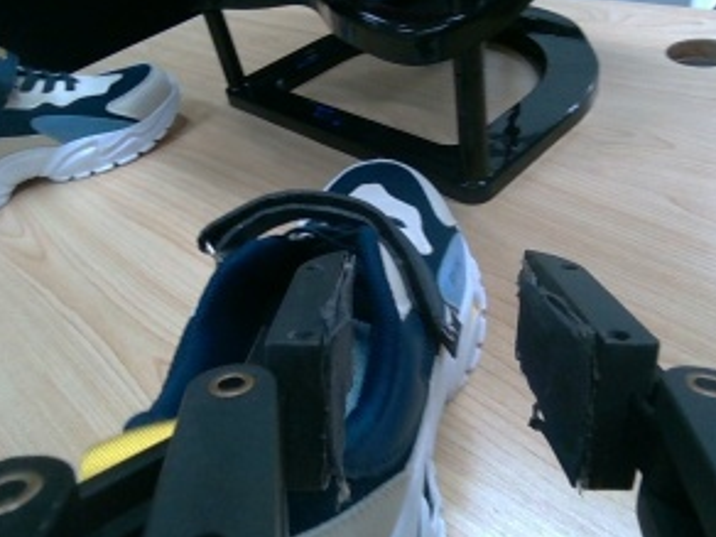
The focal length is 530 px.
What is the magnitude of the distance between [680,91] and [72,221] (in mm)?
425

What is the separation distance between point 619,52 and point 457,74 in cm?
22.4

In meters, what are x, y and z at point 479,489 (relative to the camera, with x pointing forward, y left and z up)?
(0.191, -0.044, -0.080)

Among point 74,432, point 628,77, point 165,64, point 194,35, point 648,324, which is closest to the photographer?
point 648,324

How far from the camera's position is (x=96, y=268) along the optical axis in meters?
0.331

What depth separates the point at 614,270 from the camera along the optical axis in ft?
0.824

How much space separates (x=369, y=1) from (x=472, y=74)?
6.5 centimetres

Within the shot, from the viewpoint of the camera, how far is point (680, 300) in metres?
0.232

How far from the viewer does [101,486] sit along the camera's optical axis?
63 mm

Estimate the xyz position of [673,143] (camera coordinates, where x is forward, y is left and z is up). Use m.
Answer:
(0.312, -0.192, 0.076)

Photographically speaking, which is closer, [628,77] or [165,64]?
[628,77]

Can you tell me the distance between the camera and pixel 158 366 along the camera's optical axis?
26.5 cm

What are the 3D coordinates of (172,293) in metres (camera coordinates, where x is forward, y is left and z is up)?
(0.302, 0.102, -0.013)

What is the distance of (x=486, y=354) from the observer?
0.232m

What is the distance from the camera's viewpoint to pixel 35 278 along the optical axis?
0.336m

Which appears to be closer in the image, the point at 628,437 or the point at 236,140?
the point at 628,437

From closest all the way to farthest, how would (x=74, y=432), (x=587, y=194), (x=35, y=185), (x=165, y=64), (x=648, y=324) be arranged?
(x=648, y=324), (x=74, y=432), (x=587, y=194), (x=35, y=185), (x=165, y=64)

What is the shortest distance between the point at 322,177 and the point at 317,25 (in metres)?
0.284

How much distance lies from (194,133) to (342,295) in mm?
387

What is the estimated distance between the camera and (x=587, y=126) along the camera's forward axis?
341mm

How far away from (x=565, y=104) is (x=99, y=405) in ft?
1.055

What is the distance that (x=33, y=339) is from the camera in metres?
0.297

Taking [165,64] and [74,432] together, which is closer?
[74,432]
